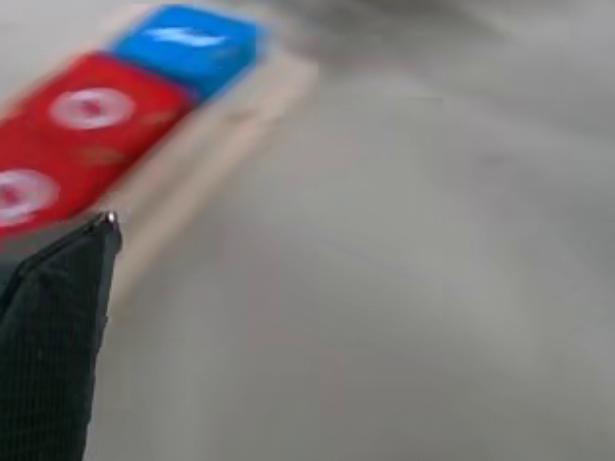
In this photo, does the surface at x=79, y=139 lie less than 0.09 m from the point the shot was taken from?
Nope
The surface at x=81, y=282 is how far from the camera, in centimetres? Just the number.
8.9
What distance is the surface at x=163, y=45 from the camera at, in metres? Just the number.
0.206
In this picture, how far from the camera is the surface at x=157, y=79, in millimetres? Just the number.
196
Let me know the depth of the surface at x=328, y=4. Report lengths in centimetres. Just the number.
24.6
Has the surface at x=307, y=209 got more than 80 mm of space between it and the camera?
Yep
